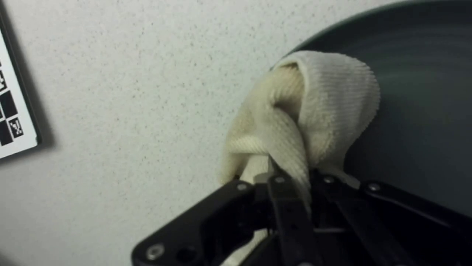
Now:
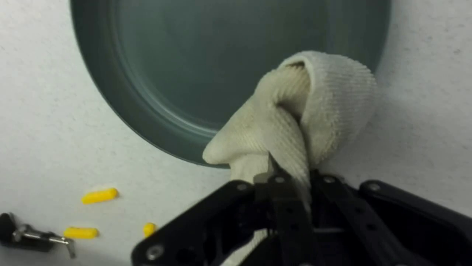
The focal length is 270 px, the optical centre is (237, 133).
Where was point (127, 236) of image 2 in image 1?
out of view
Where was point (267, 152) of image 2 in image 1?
moved
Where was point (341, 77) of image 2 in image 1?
moved
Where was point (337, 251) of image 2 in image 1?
on the gripper
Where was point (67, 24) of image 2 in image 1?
[220, 145]
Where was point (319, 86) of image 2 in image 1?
moved
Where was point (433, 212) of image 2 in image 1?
on the gripper
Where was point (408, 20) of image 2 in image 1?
out of view
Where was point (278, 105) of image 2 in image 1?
moved
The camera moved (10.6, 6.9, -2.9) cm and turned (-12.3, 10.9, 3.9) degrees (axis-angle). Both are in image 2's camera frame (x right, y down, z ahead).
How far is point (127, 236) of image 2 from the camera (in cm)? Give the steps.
In image 1: out of view, so can't triangulate
Depth ≈ 40.5 cm
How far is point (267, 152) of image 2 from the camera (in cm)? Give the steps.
In image 1: it moved, so can't triangulate
Depth ≈ 16.0 cm
